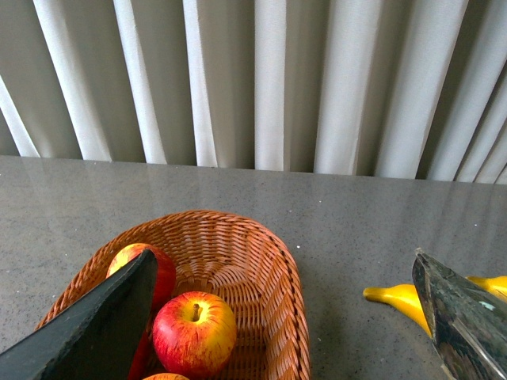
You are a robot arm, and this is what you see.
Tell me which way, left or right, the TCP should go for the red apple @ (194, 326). left
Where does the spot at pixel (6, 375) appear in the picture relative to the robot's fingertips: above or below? In the picture, the spot at pixel (6, 375) is below the robot's fingertips.
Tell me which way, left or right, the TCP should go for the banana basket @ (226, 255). left
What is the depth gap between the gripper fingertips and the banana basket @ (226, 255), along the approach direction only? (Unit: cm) Around 24.9 centimetres forward.
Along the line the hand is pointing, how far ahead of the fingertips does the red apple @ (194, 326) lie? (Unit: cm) Roughly 9.4 centimetres ahead of the tips.
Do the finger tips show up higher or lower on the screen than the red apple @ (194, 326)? The finger tips are higher in the image.
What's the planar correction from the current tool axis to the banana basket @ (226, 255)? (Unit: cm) It's 4.4 centimetres left and 21.2 centimetres down.
